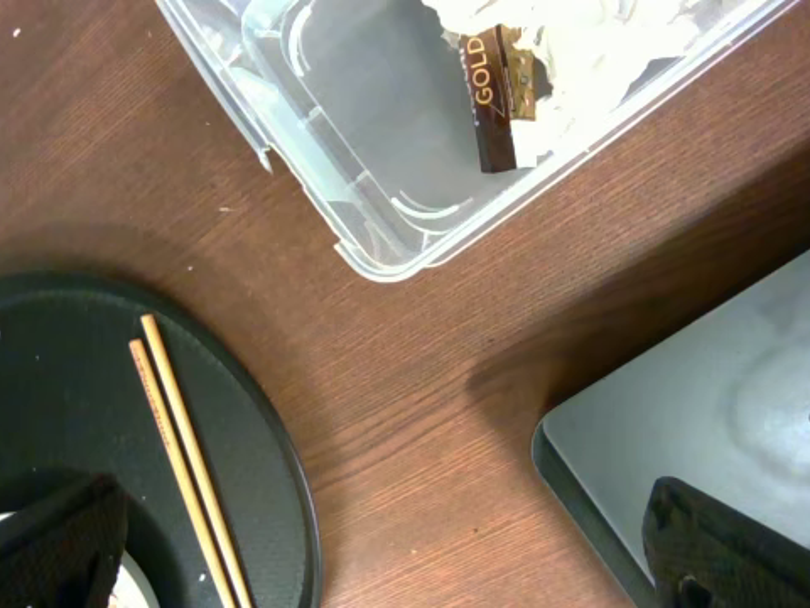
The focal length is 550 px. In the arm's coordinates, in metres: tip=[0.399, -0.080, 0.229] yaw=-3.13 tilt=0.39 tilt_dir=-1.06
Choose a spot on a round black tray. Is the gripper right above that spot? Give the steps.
Round black tray: at (5, 412)
Spot straight below the gripper: (459, 329)
Offset right in the picture ≈ -0.323 m
Offset up in the picture ≈ -0.072 m
Picture right, in the arm's axes = (cos(yaw), sin(yaw)) = (cos(-3.13), sin(-3.13)) = (-1.000, -0.012)
Picture up, in the arm's axes = (-sin(yaw), cos(yaw)) = (0.012, -1.000)
Move = offset right * picture right + offset up * picture up = -0.323 * (-1.000, -0.012) + (-0.072) * (0.012, -1.000) = (0.322, 0.076) m
New position = tip + move = (0.399, -0.080) + (0.322, 0.076) = (0.721, -0.004) m
Length of the move = sqrt(0.322^2 + 0.076^2) = 0.331 m
Lined up (within 0.02 m)? 0.331 >= 0.02, so no
